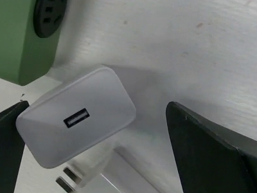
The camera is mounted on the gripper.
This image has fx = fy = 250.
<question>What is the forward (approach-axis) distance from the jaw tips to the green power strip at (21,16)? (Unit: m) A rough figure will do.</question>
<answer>0.03 meters.</answer>
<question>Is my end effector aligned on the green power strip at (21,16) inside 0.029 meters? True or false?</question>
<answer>False.</answer>
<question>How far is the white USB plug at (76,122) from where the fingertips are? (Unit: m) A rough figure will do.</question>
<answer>0.03 meters.</answer>
